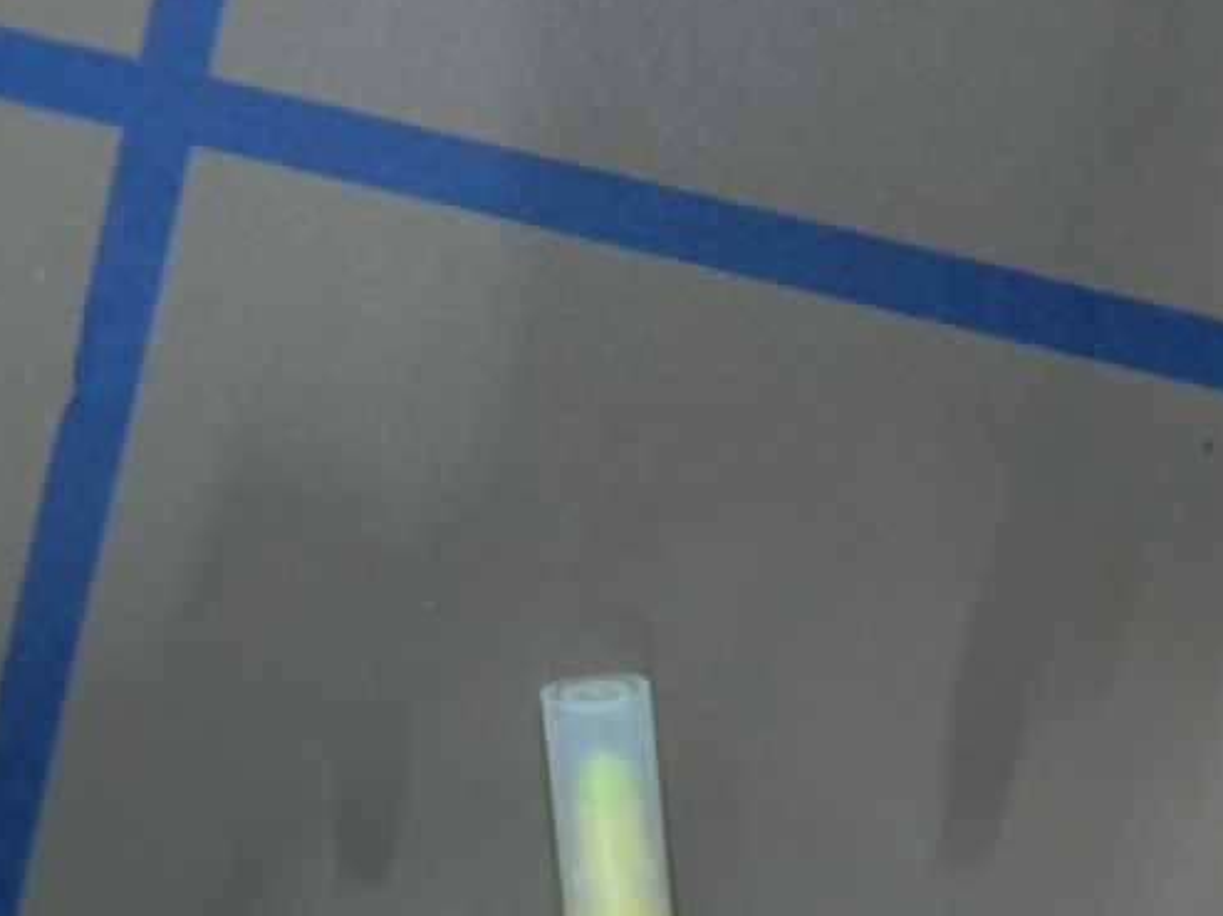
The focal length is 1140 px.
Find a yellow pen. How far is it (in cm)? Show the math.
Pixel: (602, 714)
Edge pixels: (558, 853), (662, 843)
Size in pixels = √((662 − 558)² + (853 − 843)²) = 104 px
Physical size ≈ 1.5 cm
Depth = focal length × physical size ÷ size in pixels = 1140 × 1.5 ÷ 104 = 16.4 cm
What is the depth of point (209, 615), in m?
0.170
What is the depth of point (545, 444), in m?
0.169
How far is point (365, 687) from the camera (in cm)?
17.2
